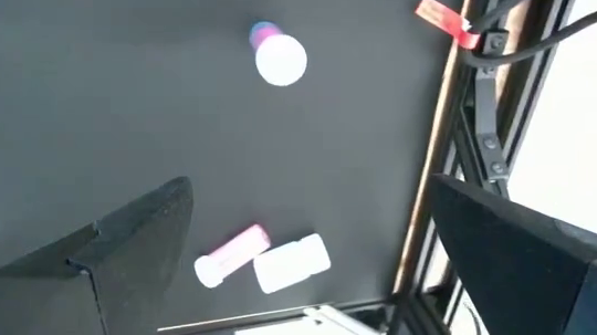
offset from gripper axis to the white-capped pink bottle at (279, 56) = left 14 mm, then up 27 mm
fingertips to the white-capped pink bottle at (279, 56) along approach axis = 96 mm
